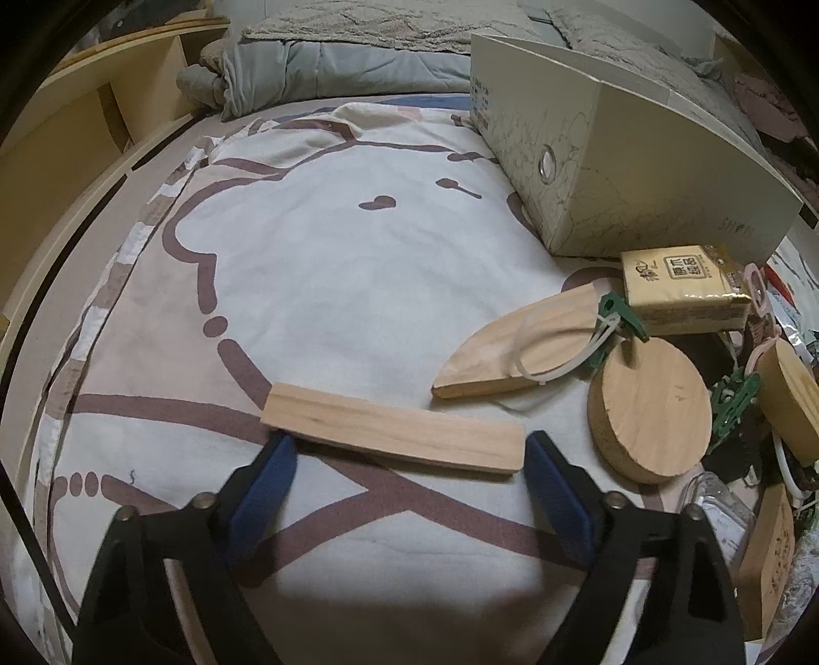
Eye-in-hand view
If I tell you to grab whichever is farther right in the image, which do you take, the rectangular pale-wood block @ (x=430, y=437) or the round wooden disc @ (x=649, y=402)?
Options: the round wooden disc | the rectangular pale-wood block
the round wooden disc
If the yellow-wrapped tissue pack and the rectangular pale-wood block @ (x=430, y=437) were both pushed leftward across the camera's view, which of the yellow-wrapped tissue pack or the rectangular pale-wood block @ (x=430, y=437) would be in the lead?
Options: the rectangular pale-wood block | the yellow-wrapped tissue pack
the rectangular pale-wood block
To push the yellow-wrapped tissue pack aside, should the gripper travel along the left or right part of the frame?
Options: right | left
right
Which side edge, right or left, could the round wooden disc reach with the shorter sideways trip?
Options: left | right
right
